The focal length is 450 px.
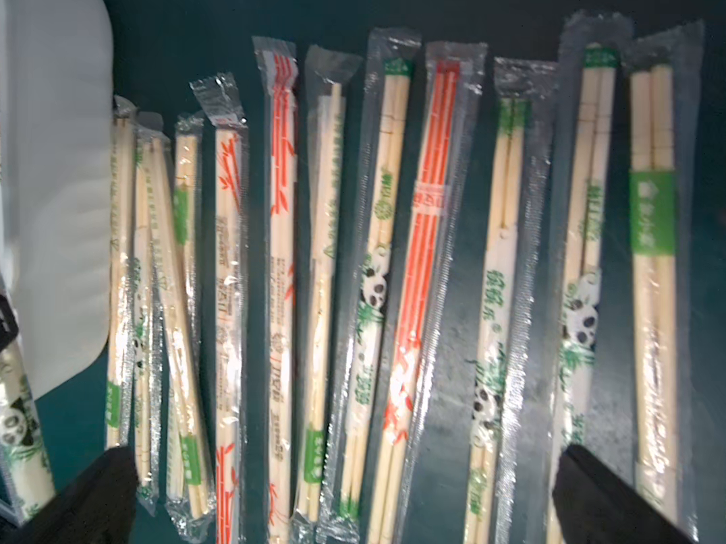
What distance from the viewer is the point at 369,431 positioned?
0.734 feet

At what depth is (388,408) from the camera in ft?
0.692

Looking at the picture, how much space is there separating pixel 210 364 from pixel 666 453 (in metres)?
0.208

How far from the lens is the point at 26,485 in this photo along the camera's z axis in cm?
16.9

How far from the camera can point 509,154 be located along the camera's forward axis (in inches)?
6.70

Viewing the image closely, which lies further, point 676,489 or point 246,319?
point 246,319

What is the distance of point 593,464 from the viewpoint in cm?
9.6

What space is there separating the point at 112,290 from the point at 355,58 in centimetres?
19.1

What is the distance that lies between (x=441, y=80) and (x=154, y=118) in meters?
0.151

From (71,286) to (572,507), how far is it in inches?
9.34

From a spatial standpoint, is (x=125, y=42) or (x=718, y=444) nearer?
(x=718, y=444)

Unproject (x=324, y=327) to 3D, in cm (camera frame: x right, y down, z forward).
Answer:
(-1.8, 2.3, 21.2)

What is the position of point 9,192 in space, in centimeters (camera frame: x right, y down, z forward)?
(-15.2, -3.2, 18.3)

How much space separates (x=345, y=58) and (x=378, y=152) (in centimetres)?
3.9

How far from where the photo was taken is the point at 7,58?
0.169 m

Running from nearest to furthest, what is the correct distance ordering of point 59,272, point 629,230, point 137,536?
point 629,230 < point 59,272 < point 137,536

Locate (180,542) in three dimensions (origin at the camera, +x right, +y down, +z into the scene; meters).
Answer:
(-0.113, 0.152, 0.287)

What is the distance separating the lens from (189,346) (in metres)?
0.246

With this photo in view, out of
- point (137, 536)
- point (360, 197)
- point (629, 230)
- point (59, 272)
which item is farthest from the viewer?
point (137, 536)

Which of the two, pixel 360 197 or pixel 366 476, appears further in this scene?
pixel 366 476

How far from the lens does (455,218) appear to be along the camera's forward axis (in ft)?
0.602

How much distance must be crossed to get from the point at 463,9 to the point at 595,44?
1.86 inches

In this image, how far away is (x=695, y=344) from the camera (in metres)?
0.166
